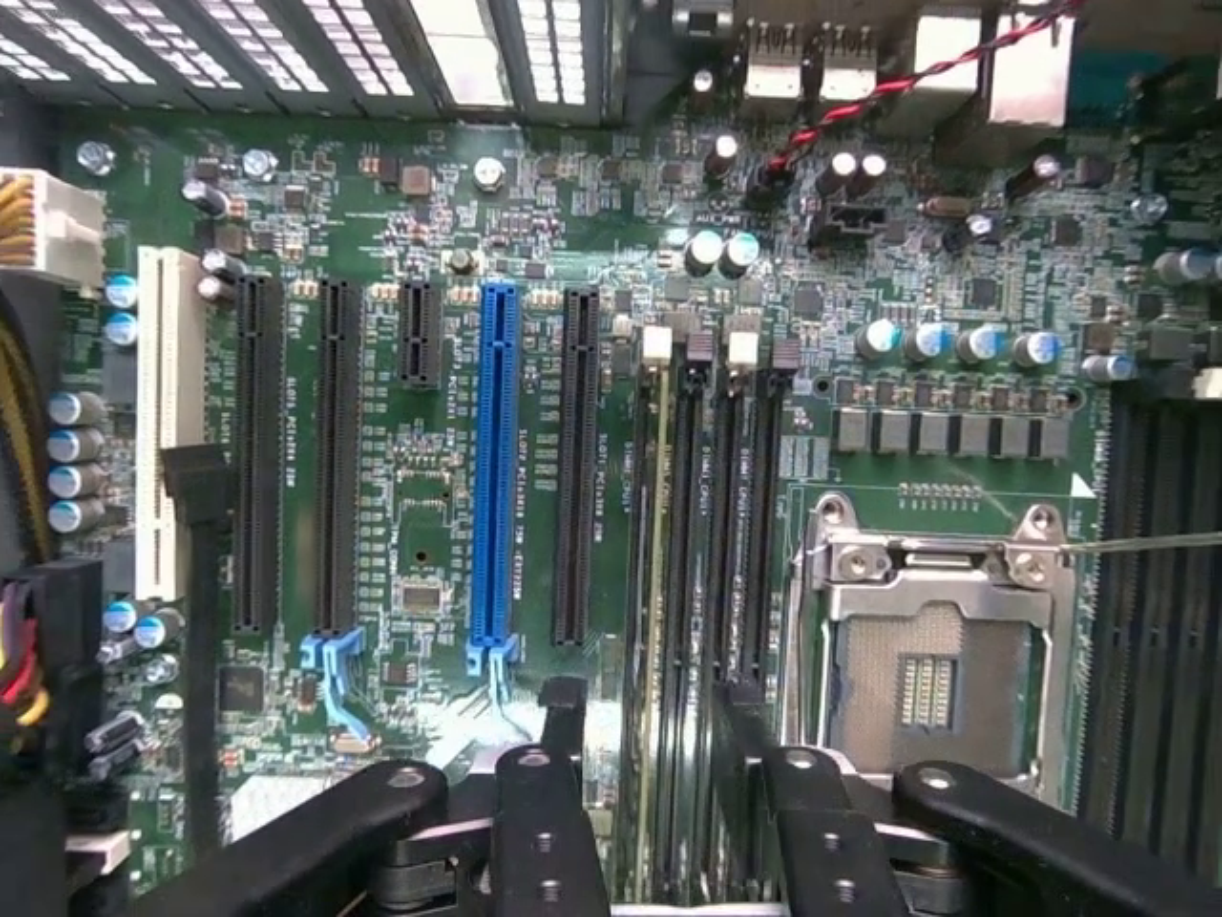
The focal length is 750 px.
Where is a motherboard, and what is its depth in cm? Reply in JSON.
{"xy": [562, 405], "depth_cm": 19.3}
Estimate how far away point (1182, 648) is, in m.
0.20
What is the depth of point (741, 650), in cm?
19.8
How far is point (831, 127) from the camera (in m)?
0.19
